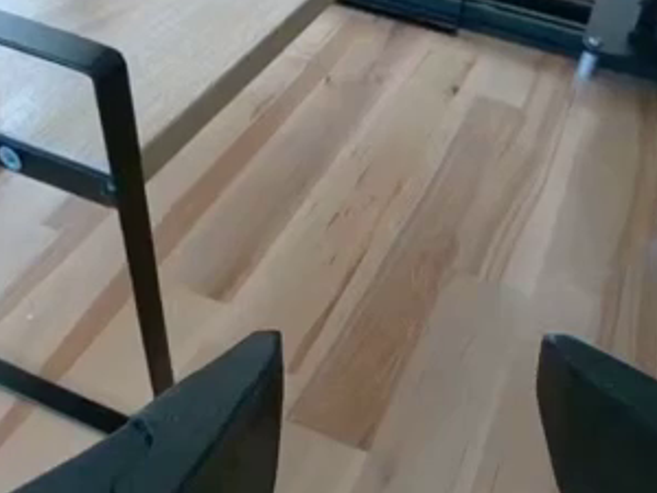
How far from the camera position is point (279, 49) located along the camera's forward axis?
252mm

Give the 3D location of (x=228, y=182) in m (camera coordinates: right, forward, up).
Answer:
(-0.057, 0.409, 0.036)

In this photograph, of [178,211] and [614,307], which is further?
[178,211]

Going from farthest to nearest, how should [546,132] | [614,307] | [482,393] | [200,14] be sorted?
[546,132] > [614,307] > [482,393] > [200,14]

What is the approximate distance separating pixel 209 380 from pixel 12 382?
0.255 m

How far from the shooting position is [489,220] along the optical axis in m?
0.399

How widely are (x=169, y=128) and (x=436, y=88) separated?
32.7 centimetres

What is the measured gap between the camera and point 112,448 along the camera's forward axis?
2.73 inches

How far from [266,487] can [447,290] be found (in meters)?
0.276

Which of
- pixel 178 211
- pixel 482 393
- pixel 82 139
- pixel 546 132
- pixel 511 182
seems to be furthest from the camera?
pixel 546 132

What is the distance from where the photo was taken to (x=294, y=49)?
1.707ft

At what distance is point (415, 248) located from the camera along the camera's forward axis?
379 millimetres

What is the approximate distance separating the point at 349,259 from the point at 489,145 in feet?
0.459

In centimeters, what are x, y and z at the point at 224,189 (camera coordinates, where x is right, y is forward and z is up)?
(-5.8, 40.5, 3.2)

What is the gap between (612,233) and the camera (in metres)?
0.397

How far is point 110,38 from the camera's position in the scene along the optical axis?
23.2 cm

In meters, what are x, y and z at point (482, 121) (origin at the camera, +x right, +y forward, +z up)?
(0.103, 0.469, 0.083)

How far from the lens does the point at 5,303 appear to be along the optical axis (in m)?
0.337

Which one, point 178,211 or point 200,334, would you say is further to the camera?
point 178,211

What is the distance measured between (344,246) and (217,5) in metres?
0.159

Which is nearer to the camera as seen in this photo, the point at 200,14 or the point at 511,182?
the point at 200,14

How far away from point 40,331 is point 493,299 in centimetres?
21.6

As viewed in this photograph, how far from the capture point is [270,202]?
39.9 cm
